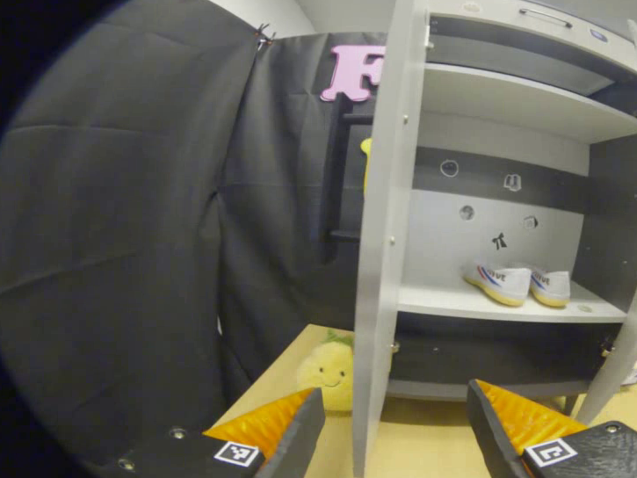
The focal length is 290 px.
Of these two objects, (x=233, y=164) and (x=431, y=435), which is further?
(x=233, y=164)

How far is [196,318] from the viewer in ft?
2.911

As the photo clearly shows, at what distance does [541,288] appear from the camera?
15.70 inches

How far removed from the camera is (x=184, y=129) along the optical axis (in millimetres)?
798

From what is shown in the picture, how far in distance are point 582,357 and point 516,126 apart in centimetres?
72.1

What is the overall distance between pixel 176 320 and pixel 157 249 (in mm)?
263

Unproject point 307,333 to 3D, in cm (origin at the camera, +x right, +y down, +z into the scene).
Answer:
(-5.7, 39.5, 99.8)

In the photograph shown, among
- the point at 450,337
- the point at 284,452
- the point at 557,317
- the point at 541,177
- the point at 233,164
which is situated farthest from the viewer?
the point at 233,164

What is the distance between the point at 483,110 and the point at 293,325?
102.3 cm

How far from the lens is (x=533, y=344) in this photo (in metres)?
0.587

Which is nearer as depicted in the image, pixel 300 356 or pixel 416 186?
pixel 416 186

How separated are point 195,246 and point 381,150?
878 millimetres

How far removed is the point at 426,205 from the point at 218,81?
3.052 feet

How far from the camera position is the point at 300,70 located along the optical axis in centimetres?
93.8

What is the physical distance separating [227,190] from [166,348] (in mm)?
667

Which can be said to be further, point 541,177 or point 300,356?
point 300,356

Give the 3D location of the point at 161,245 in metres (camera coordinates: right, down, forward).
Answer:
(-0.497, 0.015, 0.775)

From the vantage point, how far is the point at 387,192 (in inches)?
6.60

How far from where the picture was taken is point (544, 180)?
52.8cm

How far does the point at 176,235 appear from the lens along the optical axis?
83.0 cm

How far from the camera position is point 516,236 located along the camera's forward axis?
0.582m

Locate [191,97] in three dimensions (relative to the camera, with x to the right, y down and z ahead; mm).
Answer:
(-482, -540, 786)

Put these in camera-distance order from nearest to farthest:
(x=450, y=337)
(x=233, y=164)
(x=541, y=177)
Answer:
(x=541, y=177) → (x=450, y=337) → (x=233, y=164)
